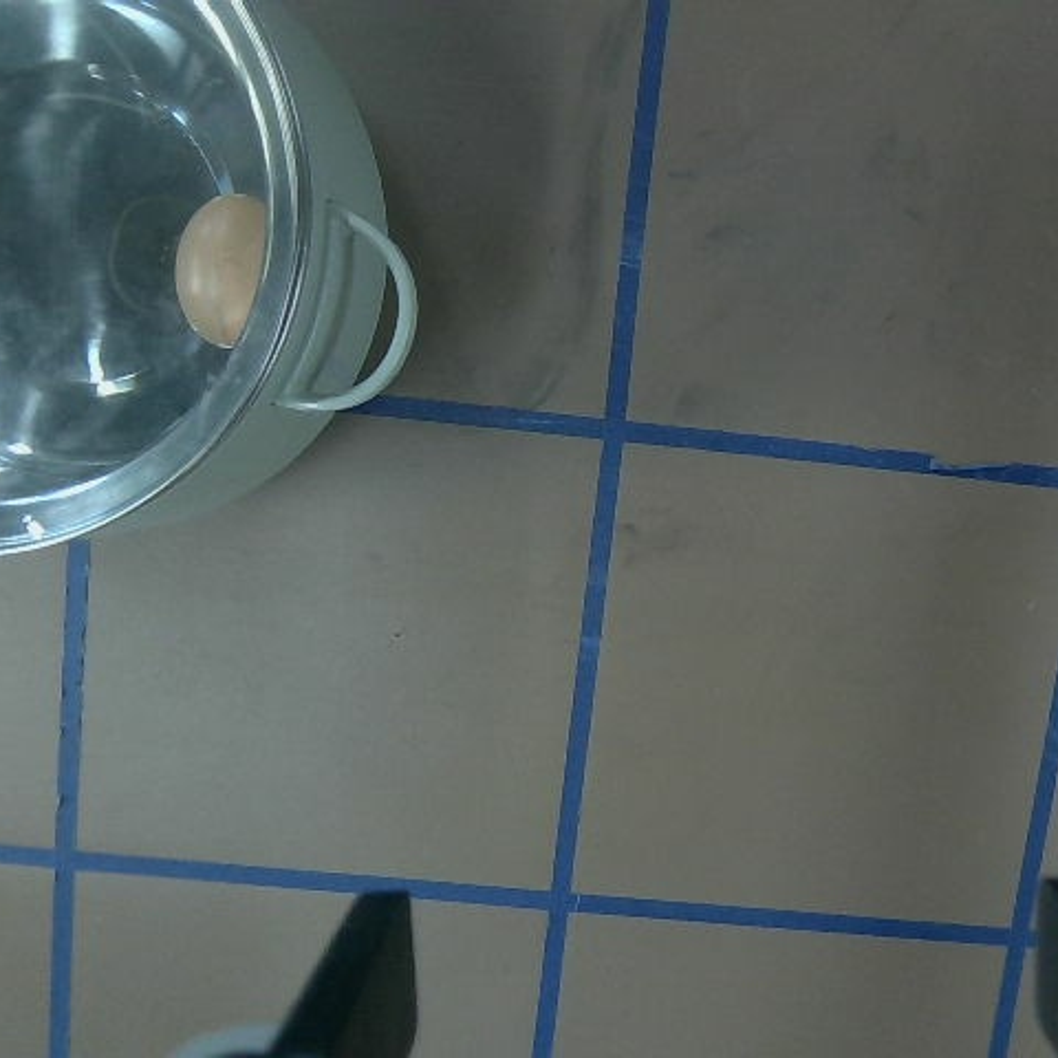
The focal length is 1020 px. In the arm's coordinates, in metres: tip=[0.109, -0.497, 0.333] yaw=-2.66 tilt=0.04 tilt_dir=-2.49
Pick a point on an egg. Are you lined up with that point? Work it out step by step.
Egg: pixel (221, 252)
Spot straight below the gripper: (641, 589)
Gap right in the image ~ -0.162 m
Gap up in the image ~ 0.147 m
Image right, in the arm's axes = (cos(yaw), sin(yaw)) = (cos(-2.66), sin(-2.66)) = (-0.886, -0.463)
Image up, in the arm's axes = (-sin(yaw), cos(yaw)) = (0.463, -0.886)
Move = gap right * image right + gap up * image up = -0.162 * (-0.886, -0.463) + 0.147 * (0.463, -0.886) = (0.212, -0.055) m
Goal = tip + move = (0.109, -0.497) + (0.212, -0.055) = (0.321, -0.552) m
Length of the move = sqrt(0.212**2 + (-0.055)**2) = 0.219 m
Lined up (within 0.02 m)? 0.219 >= 0.02, so no
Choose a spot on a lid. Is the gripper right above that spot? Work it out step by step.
Lid: pixel (93, 122)
Spot straight below the gripper: (641, 589)
Gap right in the image ~ -0.223 m
Gap up in the image ~ 0.206 m
Image right, in the arm's axes = (cos(yaw), sin(yaw)) = (cos(-2.66), sin(-2.66)) = (-0.886, -0.463)
Image up, in the arm's axes = (-sin(yaw), cos(yaw)) = (0.463, -0.886)
Move = gap right * image right + gap up * image up = -0.223 * (-0.886, -0.463) + 0.206 * (0.463, -0.886) = (0.293, -0.079) m
Goal = tip + move = (0.109, -0.497) + (0.293, -0.079) = (0.402, -0.576) m
Length of the move = sqrt(0.293**2 + (-0.079)**2) = 0.303 m
Lined up (within 0.02 m)? 0.303 >= 0.02, so no
